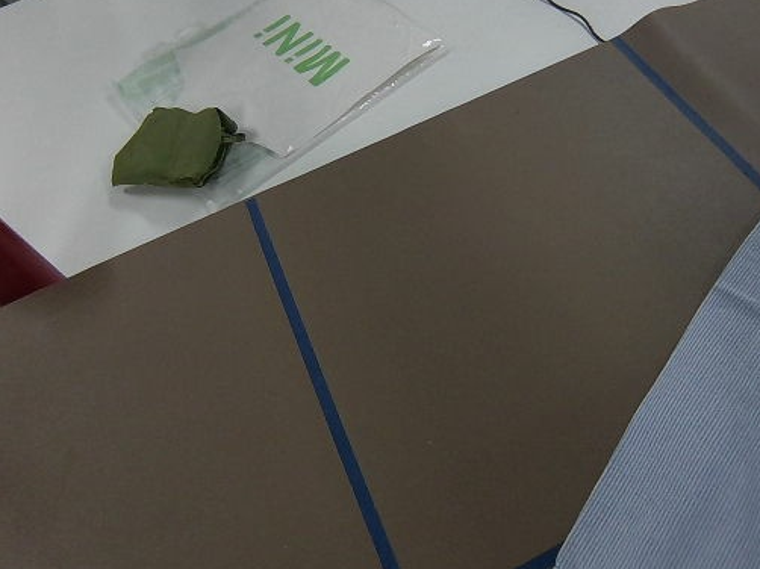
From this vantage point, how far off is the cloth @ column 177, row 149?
31.6 inches
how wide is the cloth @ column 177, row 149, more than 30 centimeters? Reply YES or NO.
NO
